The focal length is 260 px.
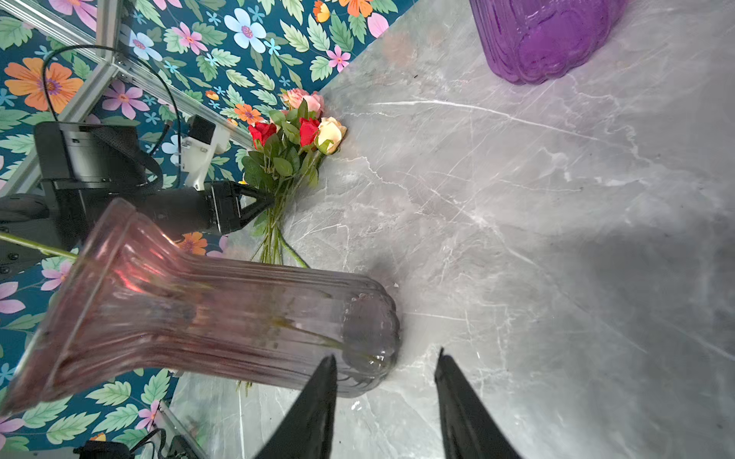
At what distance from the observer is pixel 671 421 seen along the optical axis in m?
0.123

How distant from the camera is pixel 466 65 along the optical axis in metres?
0.308

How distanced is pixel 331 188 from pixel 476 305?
11.63 inches

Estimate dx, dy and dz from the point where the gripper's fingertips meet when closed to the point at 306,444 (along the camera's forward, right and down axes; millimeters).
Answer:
(-35, -18, -2)

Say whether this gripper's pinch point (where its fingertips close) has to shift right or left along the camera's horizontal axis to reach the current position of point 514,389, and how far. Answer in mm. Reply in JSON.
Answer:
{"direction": "right", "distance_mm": 88}

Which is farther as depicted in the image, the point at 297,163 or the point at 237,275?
the point at 297,163

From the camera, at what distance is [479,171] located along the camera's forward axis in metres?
0.244

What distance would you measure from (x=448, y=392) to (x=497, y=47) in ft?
0.850

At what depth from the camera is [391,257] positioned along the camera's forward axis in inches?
11.16

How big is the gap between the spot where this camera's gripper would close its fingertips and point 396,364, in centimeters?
15.5

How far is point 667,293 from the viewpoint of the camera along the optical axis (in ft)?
0.453

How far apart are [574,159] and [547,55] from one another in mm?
88

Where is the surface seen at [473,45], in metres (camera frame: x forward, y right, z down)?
(0.312, 0.115, -0.203)

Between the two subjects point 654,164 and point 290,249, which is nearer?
point 654,164

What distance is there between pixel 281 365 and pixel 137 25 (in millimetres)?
798

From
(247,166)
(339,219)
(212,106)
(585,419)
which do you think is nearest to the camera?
(585,419)

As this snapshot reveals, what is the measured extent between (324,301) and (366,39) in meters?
0.547

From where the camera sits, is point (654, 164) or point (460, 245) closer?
point (654, 164)

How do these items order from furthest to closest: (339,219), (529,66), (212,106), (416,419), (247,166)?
(212,106) → (247,166) → (339,219) → (529,66) → (416,419)

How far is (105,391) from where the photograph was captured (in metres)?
0.584

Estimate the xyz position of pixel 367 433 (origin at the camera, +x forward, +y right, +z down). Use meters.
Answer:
(0.229, -0.010, 0.175)

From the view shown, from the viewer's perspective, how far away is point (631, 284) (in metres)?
0.149

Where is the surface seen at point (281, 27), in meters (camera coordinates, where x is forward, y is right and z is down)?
(0.547, -0.208, -0.392)

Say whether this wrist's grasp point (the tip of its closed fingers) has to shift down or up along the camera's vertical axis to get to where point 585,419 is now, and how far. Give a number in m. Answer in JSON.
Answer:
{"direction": "down", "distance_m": 0.051}

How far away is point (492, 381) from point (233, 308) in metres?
0.178

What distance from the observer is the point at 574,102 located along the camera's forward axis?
206 millimetres

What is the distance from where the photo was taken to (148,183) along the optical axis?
0.290 metres
